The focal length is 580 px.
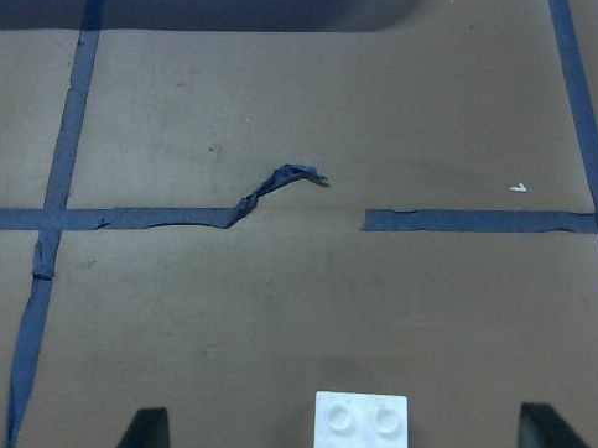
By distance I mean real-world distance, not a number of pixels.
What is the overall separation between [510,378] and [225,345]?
110 millimetres

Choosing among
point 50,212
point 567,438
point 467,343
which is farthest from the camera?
point 50,212

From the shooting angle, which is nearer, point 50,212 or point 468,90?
point 50,212

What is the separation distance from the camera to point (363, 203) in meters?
0.250

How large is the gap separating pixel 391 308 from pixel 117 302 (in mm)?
111

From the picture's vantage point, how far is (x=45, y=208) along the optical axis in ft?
0.824

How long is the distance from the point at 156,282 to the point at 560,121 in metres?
0.194

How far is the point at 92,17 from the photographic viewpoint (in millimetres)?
291

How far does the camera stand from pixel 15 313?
9.19 inches

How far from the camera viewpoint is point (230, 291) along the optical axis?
236 mm

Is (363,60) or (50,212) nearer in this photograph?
(50,212)

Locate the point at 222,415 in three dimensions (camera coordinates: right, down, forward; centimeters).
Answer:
(-2.9, 7.2, 21.8)

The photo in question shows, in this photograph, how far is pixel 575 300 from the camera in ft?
0.762

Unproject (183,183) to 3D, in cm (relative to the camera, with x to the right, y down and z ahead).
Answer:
(-5.1, -1.8, 25.5)

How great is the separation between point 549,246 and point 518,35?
112 millimetres

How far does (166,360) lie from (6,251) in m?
0.085

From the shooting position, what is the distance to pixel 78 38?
0.286 meters

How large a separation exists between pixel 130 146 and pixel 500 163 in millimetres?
167

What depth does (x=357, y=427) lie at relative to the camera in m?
0.197

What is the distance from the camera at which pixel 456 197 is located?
25.0cm

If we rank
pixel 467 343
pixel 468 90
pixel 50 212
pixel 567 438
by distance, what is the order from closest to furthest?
1. pixel 567 438
2. pixel 467 343
3. pixel 50 212
4. pixel 468 90

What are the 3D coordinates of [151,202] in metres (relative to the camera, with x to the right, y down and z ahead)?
(-0.064, -0.009, 0.252)
